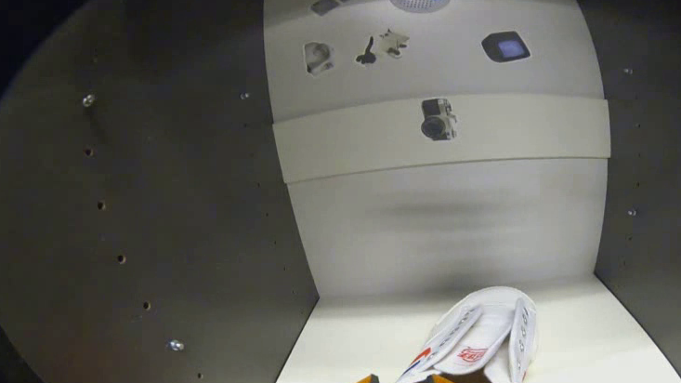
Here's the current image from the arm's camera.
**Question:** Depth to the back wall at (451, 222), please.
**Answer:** about 27.5 cm

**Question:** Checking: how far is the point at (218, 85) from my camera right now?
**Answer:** about 22.6 cm

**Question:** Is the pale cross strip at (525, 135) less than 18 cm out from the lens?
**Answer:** no

